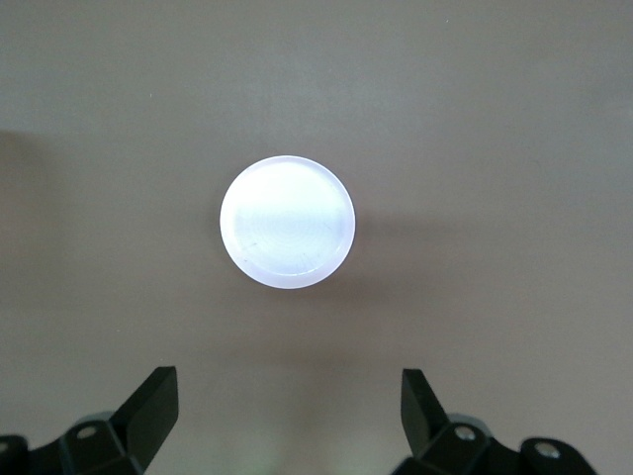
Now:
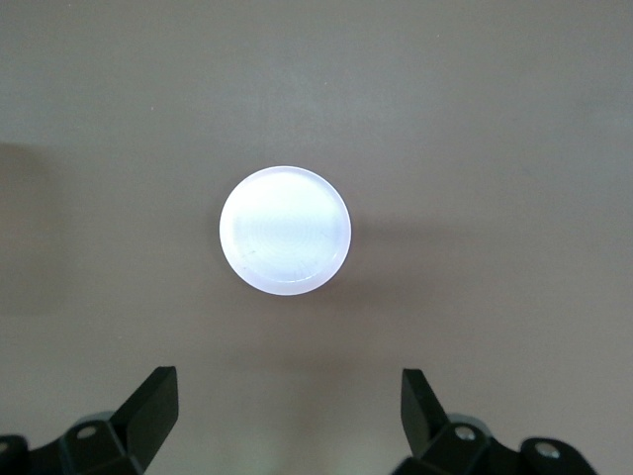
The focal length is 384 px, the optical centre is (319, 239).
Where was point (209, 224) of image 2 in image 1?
[209, 215]
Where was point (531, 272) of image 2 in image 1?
[539, 267]
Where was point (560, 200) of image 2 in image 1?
[570, 192]
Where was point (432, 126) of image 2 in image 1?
[440, 115]
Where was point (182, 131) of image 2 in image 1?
[182, 119]
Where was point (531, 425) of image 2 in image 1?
[533, 424]
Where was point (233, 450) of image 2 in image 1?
[234, 446]
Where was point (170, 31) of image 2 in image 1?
[169, 14]
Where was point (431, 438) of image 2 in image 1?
on the gripper
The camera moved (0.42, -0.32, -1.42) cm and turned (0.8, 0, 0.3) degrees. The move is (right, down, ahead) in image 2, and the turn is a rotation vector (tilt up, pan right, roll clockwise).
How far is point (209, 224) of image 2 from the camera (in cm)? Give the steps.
Match in image 1: (209, 215)
Lens distortion: small
Corrected for the turn = (209, 215) rotated by (-0.8, 0, -0.3) degrees = (209, 221)
Parallax in y = 221 − 224 = -3 px, too small to triangulate
Depth by eye ≈ 55.6 cm
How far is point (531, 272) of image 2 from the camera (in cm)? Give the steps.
Match in image 1: (539, 267)
Lens distortion: small
Corrected for the turn = (539, 267) rotated by (-0.8, 0, -0.3) degrees = (539, 271)
Parallax in x = 539 − 531 = 8 px, too small to triangulate
Depth by eye ≈ 56.4 cm
